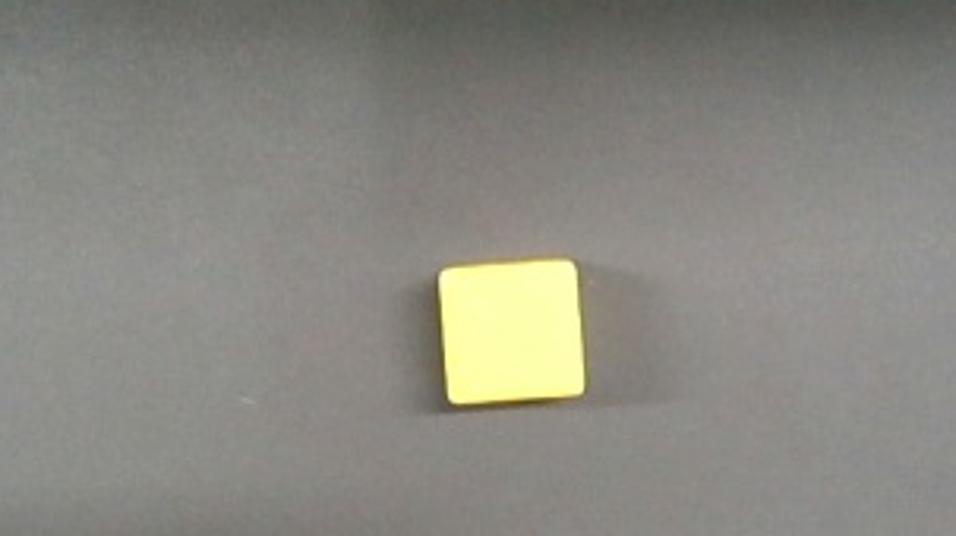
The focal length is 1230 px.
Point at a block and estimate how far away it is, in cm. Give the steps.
Pixel: (509, 313)
Edges: (441, 337), (583, 326)
Span in the image = √((583 - 441)² + (337 - 326)²) = 142 px
Real span ≈ 5.2 cm
Depth = focal length · real span / span in the image = 1230 · 5.2 / 142 = 45.0 cm
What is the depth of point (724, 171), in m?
0.492
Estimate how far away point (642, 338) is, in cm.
49.9
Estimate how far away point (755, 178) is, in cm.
49.2
